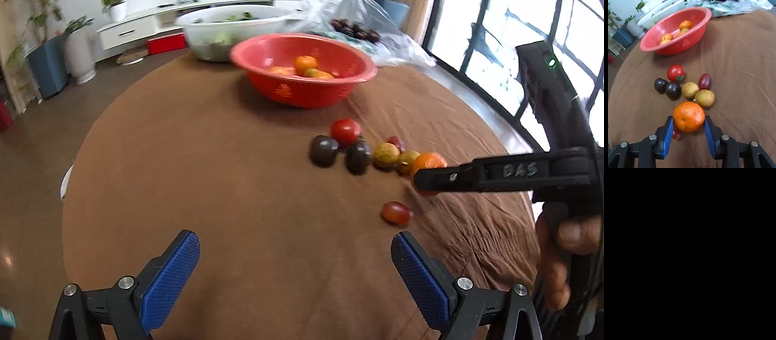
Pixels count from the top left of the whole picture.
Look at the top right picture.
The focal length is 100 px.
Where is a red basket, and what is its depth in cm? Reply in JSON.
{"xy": [688, 43], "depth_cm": 17.9}
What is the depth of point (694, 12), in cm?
21.0
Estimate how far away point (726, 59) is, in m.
0.162
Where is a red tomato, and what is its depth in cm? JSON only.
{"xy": [675, 72], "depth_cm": 16.4}
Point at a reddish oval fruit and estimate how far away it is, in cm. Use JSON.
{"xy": [705, 81], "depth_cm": 14.3}
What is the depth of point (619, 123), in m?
0.216
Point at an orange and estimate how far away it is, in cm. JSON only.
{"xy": [689, 117], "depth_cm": 10.3}
